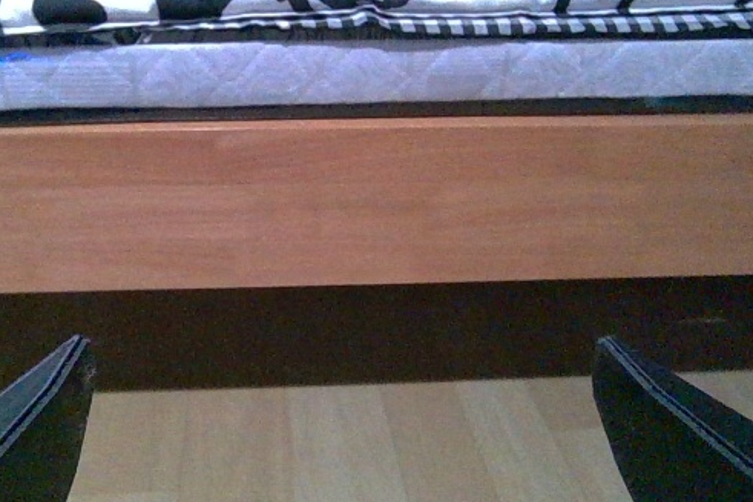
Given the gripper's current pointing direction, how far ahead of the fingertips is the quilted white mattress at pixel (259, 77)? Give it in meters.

about 0.431m

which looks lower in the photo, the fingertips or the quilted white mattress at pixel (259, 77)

the fingertips

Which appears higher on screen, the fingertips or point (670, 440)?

the fingertips

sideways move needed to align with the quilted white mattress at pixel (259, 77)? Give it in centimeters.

3.3cm left

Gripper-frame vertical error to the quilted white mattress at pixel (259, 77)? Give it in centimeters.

8.2cm down

